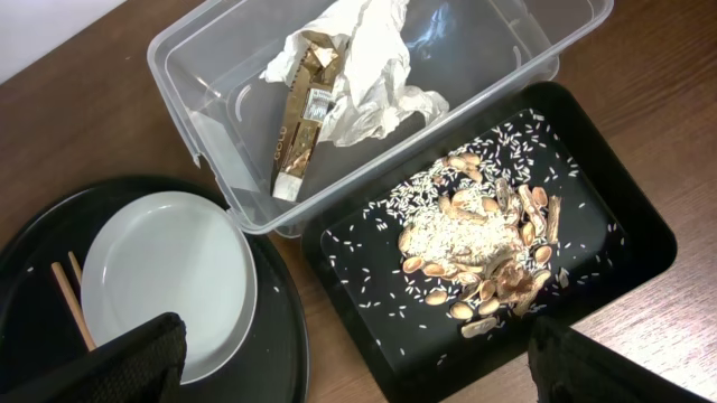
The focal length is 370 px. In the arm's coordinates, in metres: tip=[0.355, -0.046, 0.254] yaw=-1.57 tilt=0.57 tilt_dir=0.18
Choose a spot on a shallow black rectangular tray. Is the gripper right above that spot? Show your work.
Shallow black rectangular tray: pixel (424, 362)
Spot straight below the gripper: (387, 271)
Error right in the image: about 0.033 m
Error up in the image: about -0.083 m
Image right, in the arm's axes = (cos(yaw), sin(yaw)) = (cos(-1.57), sin(-1.57)) = (0.001, -1.000)
Image up, in the arm's axes = (-sin(yaw), cos(yaw)) = (1.000, 0.001)
Move = error right * image right + error up * image up = 0.033 * (0.001, -1.000) + (-0.083) * (1.000, 0.001) = (-0.083, -0.033) m
Target = tip + move = (0.355, -0.046) + (-0.083, -0.033) = (0.272, -0.079) m
Length of the move = sqrt((-0.083)^2 + (-0.033)^2) = 0.089 m
Lined up (within 0.02 m)? 0.089 >= 0.02, so no
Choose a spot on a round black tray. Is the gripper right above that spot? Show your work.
Round black tray: pixel (264, 374)
Spot straight below the gripper: (387, 271)
Error right in the image: about -0.120 m
Error up in the image: about -0.101 m
Image right, in the arm's axes = (cos(yaw), sin(yaw)) = (cos(-1.57), sin(-1.57)) = (0.001, -1.000)
Image up, in the arm's axes = (-sin(yaw), cos(yaw)) = (1.000, 0.001)
Move = error right * image right + error up * image up = -0.120 * (0.001, -1.000) + (-0.101) * (1.000, 0.001) = (-0.101, 0.120) m
Target = tip + move = (0.355, -0.046) + (-0.101, 0.120) = (0.254, 0.074) m
Length of the move = sqrt((-0.101)^2 + 0.120^2) = 0.157 m
Lined up (within 0.02 m)? 0.157 >= 0.02, so no
